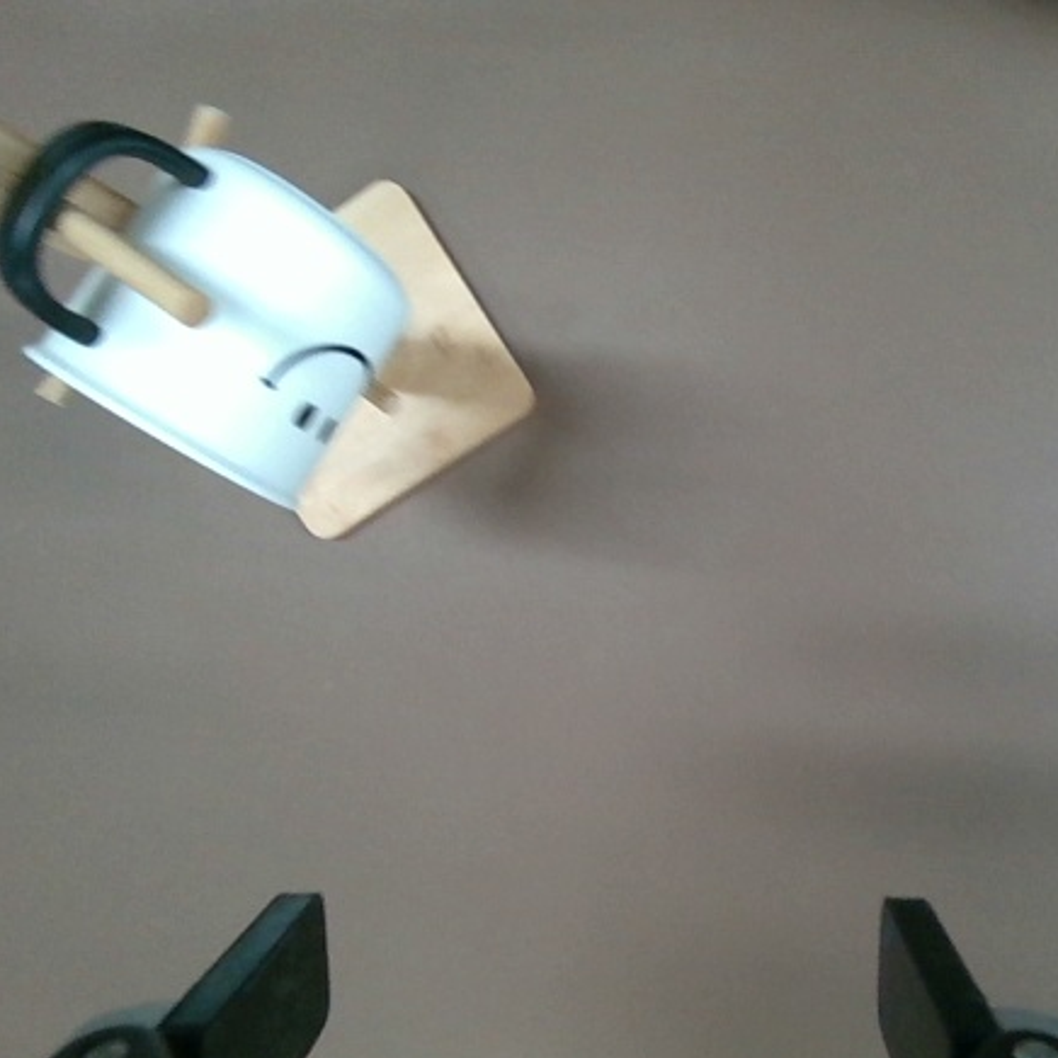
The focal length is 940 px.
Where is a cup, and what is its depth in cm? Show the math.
Location: (248, 389)
Endpoints: (117, 414), (264, 168)
Size in pixels = sqrt((264 - 117)^2 + (414 - 168)^2) = 287 px
Real size ≈ 8.8 cm
Distance from the camera = focal length * real size / size in pixels = 940 * 8.8 / 287 = 28.8 cm
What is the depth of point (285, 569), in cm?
58.1
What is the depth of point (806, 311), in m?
0.561
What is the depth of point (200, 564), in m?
0.583
